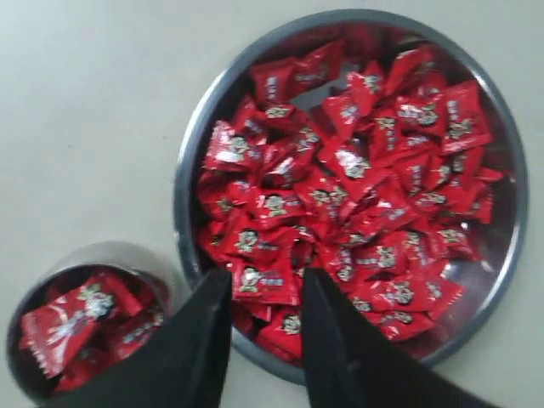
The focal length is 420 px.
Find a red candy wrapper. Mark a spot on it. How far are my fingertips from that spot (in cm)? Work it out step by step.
Where the fingertips would meet: at (268, 297), depth ≈ 12.0 cm
Red candy wrapper: at (270, 76), depth ≈ 26.0 cm
Ahead = object depth - fingertip depth = 26.0 - 12.0 = 14.0 cm
Right of the fingertips ≈ 0.0 cm
Down from the fingertips ≈ -10.0 cm
Straight-line distance = sqrt(ahead^2 + right^2 + down^2) = sqrt(14.0^2 + 0.0^2 + (-10.0)^2) = 17.2 cm
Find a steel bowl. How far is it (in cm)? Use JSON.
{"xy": [395, 33], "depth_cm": 27.3}
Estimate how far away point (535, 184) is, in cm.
33.2
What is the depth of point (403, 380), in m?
0.067
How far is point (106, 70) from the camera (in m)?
0.269
